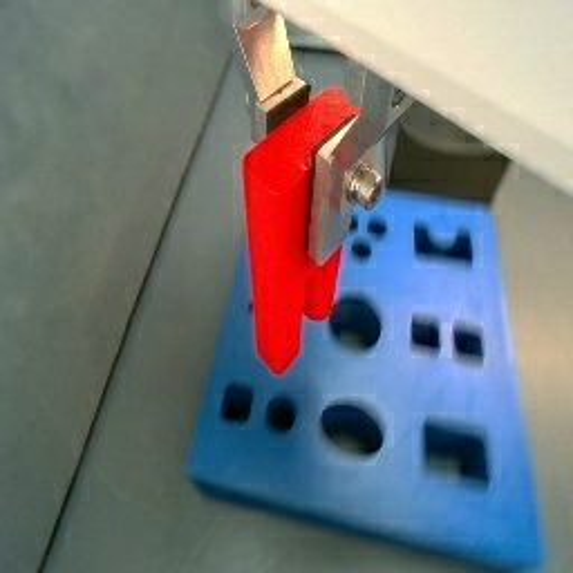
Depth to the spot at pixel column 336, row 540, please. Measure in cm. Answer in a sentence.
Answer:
The scene depth at the spot at pixel column 336, row 540 is 26.4 centimetres.
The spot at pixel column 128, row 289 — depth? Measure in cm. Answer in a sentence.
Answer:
The camera is separated from the spot at pixel column 128, row 289 by 35.6 centimetres.
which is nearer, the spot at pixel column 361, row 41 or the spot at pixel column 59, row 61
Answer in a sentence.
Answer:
Between the spot at pixel column 361, row 41 and the spot at pixel column 59, row 61, the one closer to the camera is the spot at pixel column 361, row 41.
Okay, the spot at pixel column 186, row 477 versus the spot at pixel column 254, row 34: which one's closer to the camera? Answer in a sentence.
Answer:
Comparing the spot at pixel column 186, row 477 with the spot at pixel column 254, row 34, the nearer to the camera is the spot at pixel column 254, row 34.
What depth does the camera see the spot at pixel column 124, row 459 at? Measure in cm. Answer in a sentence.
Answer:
The distance between the lens and the spot at pixel column 124, row 459 is 29.6 centimetres.
